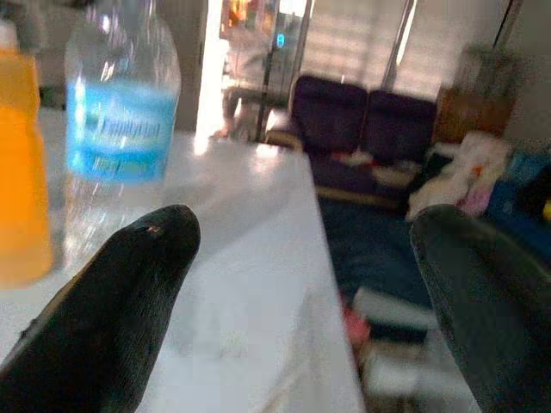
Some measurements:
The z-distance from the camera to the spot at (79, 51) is 186 millimeters.
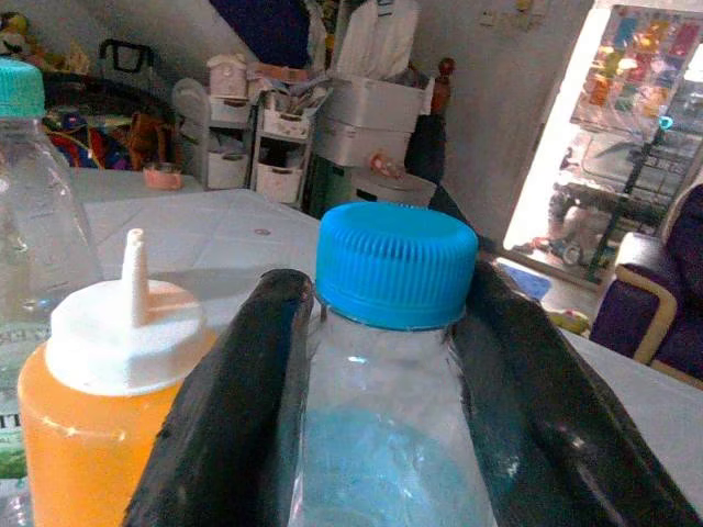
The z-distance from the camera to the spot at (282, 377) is 63 millimeters.
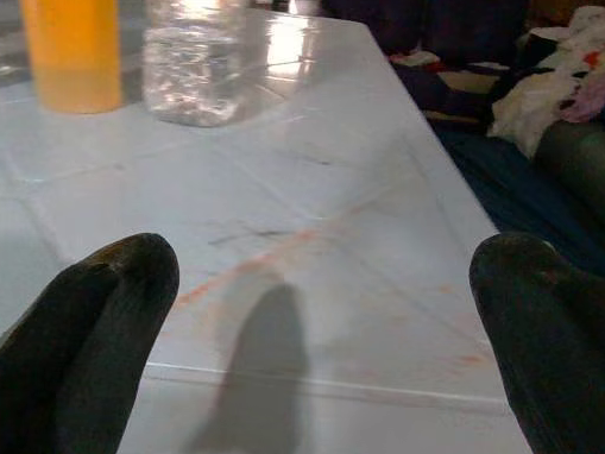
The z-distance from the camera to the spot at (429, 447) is 124 millimeters.
